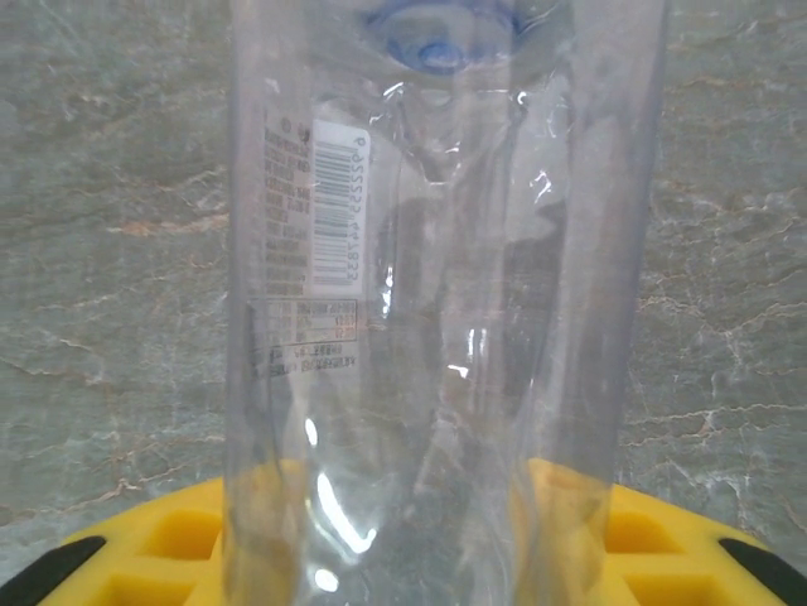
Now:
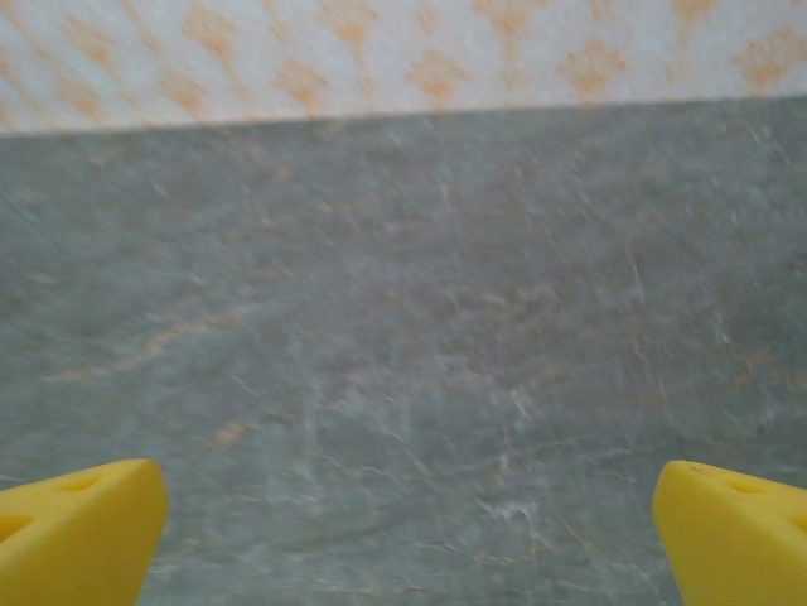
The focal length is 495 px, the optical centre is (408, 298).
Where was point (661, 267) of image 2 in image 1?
out of view
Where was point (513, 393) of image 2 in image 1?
[727, 333]
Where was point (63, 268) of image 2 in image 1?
[120, 87]
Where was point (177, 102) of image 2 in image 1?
out of view
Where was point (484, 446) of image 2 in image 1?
[684, 395]
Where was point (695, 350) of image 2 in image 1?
out of view
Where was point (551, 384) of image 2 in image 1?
[780, 329]
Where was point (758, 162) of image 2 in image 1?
out of view
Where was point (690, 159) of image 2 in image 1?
out of view
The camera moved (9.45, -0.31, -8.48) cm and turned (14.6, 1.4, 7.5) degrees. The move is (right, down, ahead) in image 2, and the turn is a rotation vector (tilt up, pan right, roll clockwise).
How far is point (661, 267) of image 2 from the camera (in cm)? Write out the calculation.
In image 1: out of view, so can't triangulate
Depth ≈ 36.4 cm
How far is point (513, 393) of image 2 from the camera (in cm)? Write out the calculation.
In image 1: (727, 333)
Lens distortion: small
Without the rotation = (727, 333) rotated by (-14.6, -1.4, -7.5) degrees = (733, 419)
Disparity in x = 733 − 513 = 220 px
Pixels from centre = 733 − 408 = 325 px
Depth = (focal length × move right − pixels from centre × move ahead) ÷ disparity = (495 × 9.45 − 325 × (-8.48)) ÷ 220 = (4677.75 − (-2756)) ÷ 220 = 7433.75 ÷ 220 = 33.8 cm
